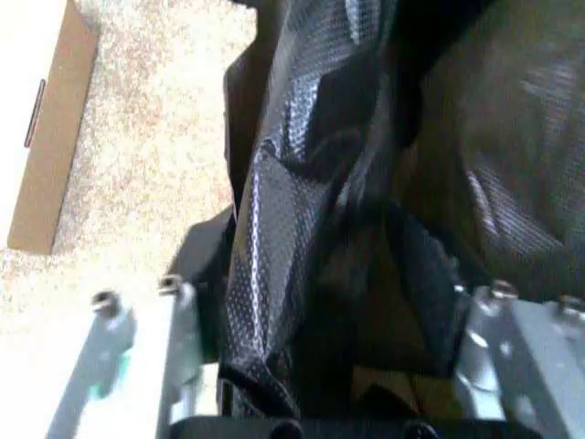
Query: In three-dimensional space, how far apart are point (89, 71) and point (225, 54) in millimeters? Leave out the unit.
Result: 148
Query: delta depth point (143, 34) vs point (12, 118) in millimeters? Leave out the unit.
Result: 89
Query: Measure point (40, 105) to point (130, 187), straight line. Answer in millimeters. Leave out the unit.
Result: 90
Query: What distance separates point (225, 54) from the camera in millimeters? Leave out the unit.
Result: 356
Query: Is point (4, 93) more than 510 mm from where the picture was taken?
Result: no
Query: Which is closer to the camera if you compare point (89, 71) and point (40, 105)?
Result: point (40, 105)
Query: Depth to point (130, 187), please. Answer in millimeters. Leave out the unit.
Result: 316
